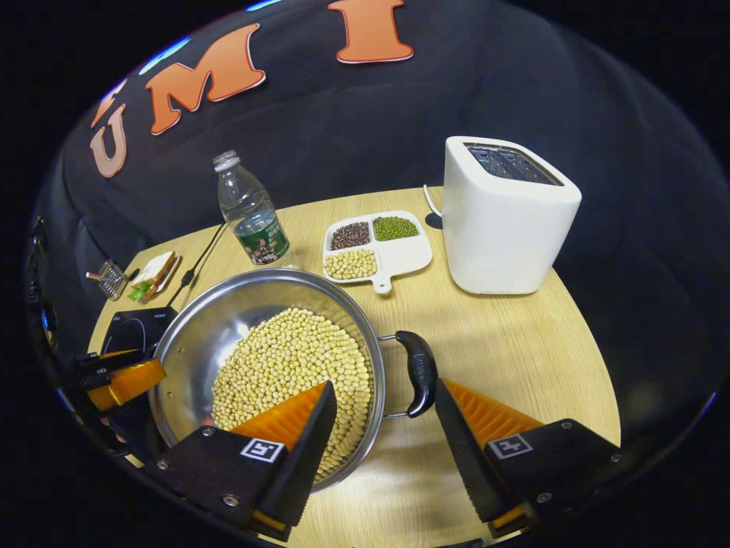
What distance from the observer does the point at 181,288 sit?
0.351 m

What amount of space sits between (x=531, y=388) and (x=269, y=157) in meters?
0.626

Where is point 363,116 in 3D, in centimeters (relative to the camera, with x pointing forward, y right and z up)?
(42.8, -0.7, 37.6)

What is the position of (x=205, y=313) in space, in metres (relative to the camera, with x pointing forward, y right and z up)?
(0.240, -0.182, -0.046)

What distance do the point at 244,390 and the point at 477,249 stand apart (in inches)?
10.94

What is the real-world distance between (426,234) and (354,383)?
0.264 m

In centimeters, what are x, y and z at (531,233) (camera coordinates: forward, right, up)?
(18.8, 14.8, 4.6)

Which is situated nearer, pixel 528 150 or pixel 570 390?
pixel 570 390

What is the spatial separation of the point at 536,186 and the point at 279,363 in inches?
11.78

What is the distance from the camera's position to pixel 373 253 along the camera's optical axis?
12.74 inches

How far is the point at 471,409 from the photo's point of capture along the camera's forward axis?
0.095 meters

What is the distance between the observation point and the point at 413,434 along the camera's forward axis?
0.158 meters

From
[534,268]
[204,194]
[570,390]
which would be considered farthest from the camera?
[204,194]

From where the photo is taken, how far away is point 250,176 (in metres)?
0.227

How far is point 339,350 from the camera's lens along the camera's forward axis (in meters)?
0.218

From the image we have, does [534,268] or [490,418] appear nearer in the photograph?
[490,418]

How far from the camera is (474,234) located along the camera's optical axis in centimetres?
20.9

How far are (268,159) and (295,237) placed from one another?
245 millimetres

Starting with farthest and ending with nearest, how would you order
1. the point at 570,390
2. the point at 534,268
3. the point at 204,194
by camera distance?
the point at 204,194 > the point at 534,268 > the point at 570,390

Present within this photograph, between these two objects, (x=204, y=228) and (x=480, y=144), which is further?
(x=204, y=228)

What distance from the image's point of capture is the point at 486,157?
0.867 feet

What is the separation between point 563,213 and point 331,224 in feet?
1.157

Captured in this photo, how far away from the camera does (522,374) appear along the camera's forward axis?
6.94 inches
